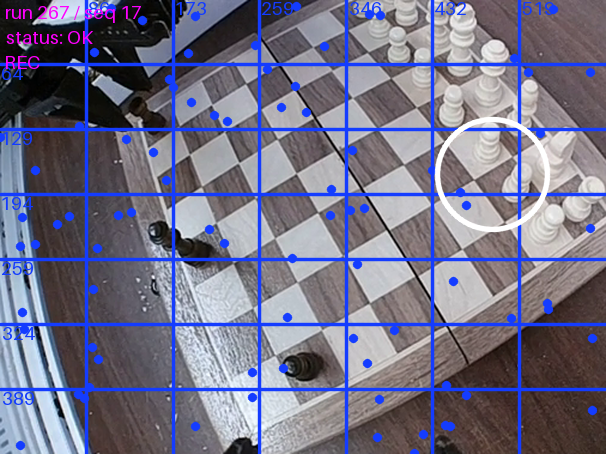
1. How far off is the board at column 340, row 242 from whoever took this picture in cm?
The board at column 340, row 242 sits about 22.7 cm away.
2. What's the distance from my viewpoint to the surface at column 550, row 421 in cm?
Close to 18.3 cm.
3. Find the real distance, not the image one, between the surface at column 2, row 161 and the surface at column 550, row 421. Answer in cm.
roughly 59.0 cm
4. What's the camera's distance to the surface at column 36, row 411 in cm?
Somewhere near 27.7 cm.
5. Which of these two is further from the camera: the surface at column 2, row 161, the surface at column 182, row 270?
Looks like the surface at column 2, row 161.
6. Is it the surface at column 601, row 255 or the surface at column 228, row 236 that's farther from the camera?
The surface at column 228, row 236 is farther.
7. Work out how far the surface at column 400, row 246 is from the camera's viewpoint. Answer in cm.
Estimated at 21.7 cm.
